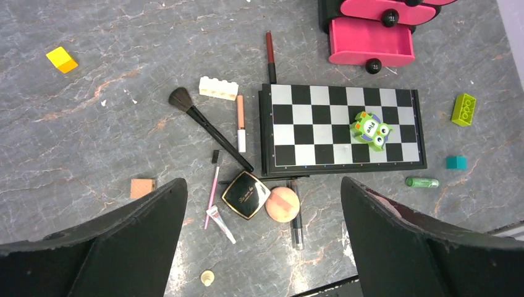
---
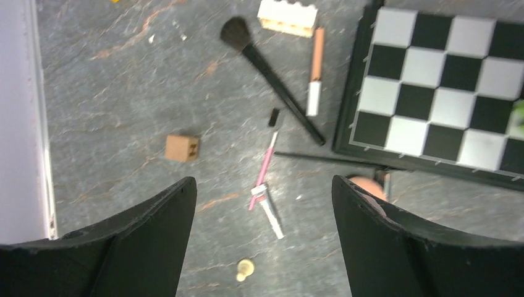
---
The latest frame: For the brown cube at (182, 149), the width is 41 millimeters.
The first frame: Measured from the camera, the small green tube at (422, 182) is 526 millimeters away.
